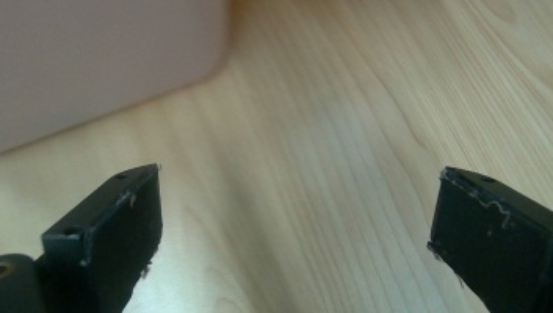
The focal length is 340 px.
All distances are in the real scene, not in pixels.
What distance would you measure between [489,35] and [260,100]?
0.464 feet

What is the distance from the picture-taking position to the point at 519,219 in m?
0.07

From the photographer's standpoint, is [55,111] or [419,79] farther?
[419,79]

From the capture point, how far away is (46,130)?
6.19 inches

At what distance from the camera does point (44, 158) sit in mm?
161

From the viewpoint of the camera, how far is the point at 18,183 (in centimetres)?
15.7

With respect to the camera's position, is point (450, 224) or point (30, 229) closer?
point (450, 224)

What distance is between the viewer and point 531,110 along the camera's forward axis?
0.20m

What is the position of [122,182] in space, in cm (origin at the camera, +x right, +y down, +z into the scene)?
(-3.8, 0.6, 8.1)

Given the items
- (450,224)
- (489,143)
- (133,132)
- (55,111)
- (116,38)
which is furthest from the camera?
(489,143)

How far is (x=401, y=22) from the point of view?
0.20 meters

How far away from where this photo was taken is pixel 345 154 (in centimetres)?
17.9

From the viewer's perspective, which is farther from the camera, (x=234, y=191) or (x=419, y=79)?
(x=419, y=79)

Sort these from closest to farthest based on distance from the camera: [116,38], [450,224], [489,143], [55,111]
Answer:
1. [450,224]
2. [116,38]
3. [55,111]
4. [489,143]

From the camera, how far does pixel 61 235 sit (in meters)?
0.06

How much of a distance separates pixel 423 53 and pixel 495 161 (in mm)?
71

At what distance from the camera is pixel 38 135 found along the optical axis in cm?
15.8

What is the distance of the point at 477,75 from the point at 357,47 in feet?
0.23

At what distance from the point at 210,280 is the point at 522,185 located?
17.0 cm

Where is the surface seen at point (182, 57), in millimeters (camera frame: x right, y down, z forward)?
(-43, -45, 154)

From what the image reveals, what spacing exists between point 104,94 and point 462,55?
19.3 centimetres

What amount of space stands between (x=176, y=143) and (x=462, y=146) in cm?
15.2

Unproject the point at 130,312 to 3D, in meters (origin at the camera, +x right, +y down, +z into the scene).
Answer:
(-0.067, 0.071, 0.149)
